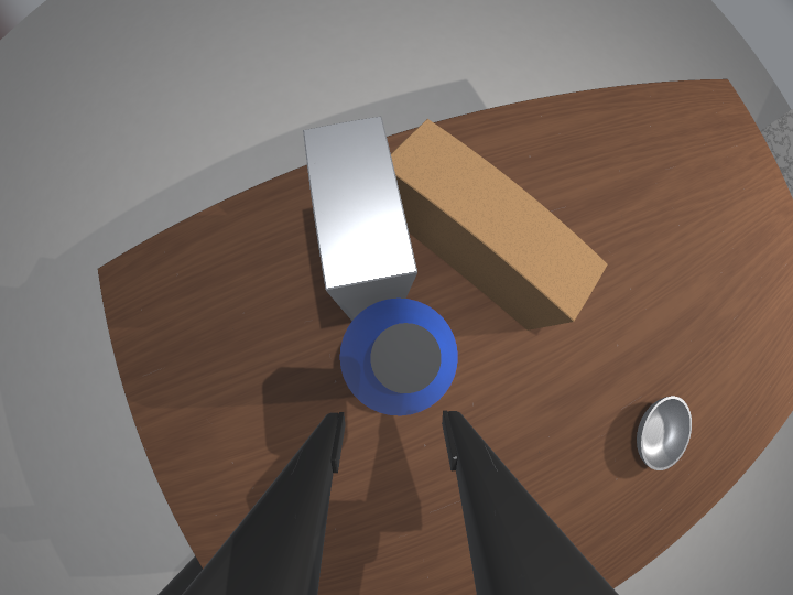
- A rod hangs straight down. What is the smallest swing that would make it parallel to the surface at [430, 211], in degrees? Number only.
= 0
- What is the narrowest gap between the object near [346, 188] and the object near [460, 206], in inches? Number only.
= 0.3
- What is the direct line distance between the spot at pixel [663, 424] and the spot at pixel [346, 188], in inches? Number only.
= 16.7
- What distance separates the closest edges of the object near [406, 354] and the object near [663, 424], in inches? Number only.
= 9.6
